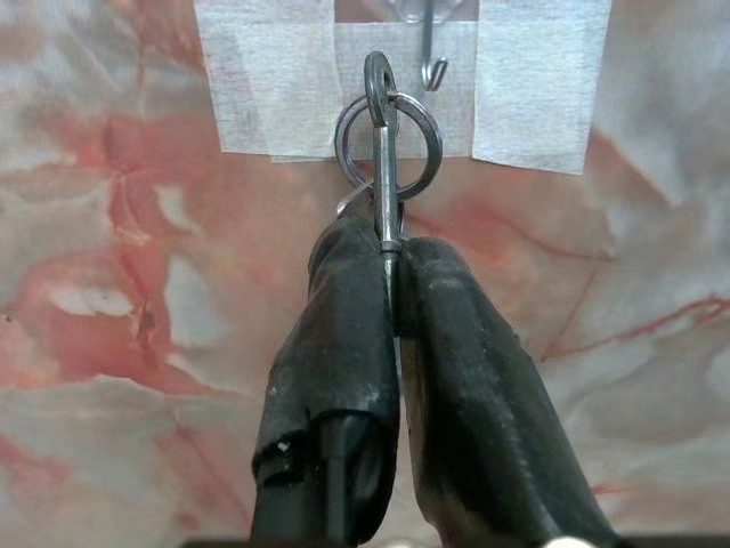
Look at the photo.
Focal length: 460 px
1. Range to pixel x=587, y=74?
11.8 cm
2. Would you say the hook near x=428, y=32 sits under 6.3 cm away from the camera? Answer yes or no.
no
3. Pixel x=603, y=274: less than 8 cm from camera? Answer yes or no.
no
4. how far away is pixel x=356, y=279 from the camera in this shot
7.5 cm
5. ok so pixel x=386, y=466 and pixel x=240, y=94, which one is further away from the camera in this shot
pixel x=240, y=94
